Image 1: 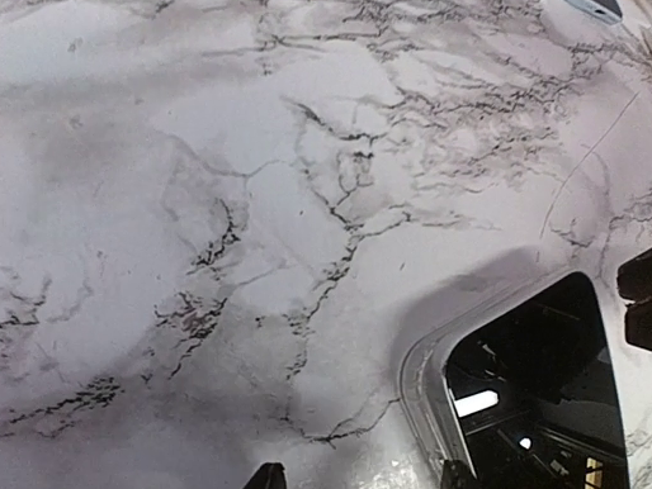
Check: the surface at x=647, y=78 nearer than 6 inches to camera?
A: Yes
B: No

B: No

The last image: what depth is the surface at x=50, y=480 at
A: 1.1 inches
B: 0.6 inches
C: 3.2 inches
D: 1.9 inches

C: 3.2 inches

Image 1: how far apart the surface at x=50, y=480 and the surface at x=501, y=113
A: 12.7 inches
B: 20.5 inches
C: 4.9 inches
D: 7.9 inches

D: 7.9 inches

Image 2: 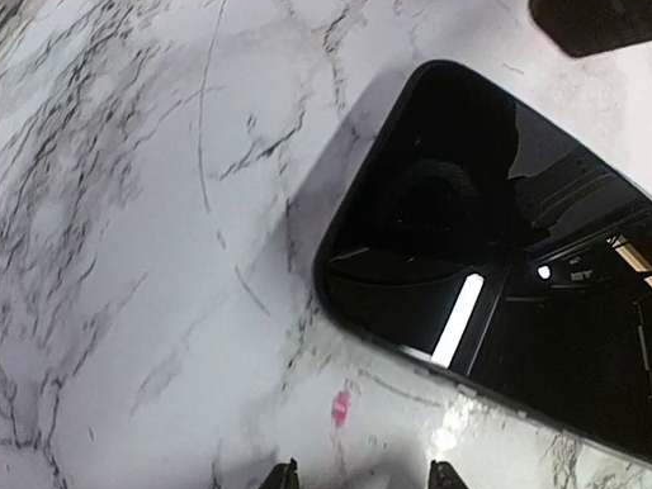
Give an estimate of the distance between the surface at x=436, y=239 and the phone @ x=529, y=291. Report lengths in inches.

0.9 inches

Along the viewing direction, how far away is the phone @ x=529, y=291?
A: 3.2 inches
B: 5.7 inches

A: 3.2 inches

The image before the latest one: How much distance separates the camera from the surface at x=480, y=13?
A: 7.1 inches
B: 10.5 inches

A: 7.1 inches

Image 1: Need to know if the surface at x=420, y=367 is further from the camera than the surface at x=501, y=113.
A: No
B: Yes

A: No

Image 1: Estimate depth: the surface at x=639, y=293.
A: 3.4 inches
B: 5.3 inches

B: 5.3 inches

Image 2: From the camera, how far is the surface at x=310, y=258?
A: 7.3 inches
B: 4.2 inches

B: 4.2 inches

